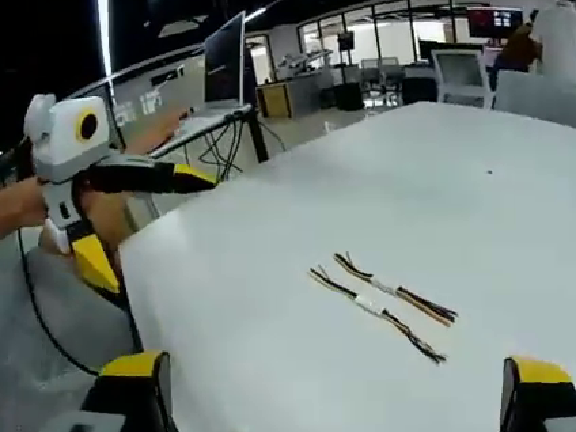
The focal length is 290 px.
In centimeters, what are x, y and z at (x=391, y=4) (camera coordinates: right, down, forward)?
(189.0, -436.5, 440.3)

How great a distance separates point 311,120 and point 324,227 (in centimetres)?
456.6

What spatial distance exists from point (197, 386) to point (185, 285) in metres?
0.16

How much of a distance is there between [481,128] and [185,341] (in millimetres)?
839

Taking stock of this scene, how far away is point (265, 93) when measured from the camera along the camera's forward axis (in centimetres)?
517.4

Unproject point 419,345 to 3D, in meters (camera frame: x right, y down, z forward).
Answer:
(0.110, 0.111, 0.209)

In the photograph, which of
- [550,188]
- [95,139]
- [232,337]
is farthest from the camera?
[550,188]

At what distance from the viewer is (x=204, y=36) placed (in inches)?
203.56

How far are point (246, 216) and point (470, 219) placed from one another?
0.36 m

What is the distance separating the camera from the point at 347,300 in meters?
0.28

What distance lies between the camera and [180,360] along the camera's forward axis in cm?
26.1

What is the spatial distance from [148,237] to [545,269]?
0.66 m

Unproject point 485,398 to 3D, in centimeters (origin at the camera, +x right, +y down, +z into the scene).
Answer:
(14.4, 13.7, 14.5)

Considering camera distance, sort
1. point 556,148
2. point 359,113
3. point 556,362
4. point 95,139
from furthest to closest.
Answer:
point 359,113 → point 556,148 → point 95,139 → point 556,362

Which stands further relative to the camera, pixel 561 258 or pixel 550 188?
pixel 550 188

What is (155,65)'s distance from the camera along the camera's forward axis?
198.65 inches

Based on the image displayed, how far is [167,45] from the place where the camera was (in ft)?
16.13

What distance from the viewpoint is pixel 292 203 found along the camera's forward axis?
49.6 cm

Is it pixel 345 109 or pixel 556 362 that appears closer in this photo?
pixel 556 362

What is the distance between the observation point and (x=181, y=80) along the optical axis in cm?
535.6

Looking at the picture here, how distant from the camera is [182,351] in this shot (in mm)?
272

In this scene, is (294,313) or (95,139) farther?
(294,313)

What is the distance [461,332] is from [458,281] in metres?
0.07
